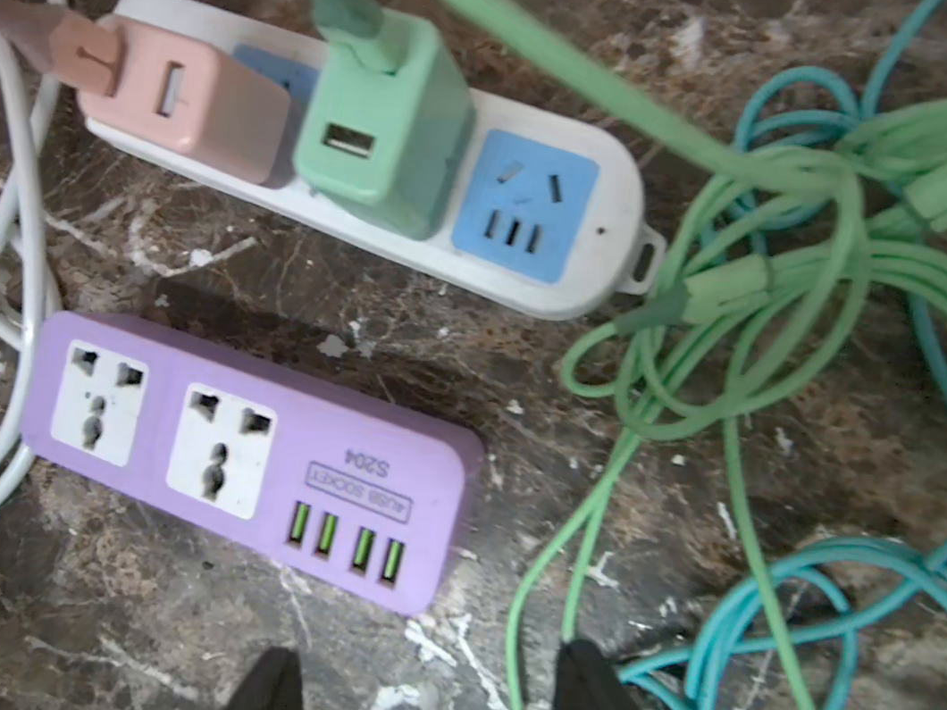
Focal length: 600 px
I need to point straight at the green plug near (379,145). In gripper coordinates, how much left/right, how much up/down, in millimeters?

To center the green plug near (379,145) on the tool axis, the gripper moves 9 mm to the left and 62 mm up.

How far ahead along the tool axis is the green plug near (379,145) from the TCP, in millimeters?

The gripper's remaining advance to be level with the green plug near (379,145) is 74 mm.

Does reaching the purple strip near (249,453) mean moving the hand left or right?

Measured against the claw, the purple strip near (249,453) lies left.

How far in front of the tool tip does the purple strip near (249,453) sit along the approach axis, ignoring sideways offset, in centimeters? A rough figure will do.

The axial distance from the jaws to the purple strip near (249,453) is 9 cm.

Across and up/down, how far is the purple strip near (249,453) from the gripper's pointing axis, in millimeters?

The alignment correction needed for the purple strip near (249,453) in the tool frame is 54 mm to the left and 28 mm down.

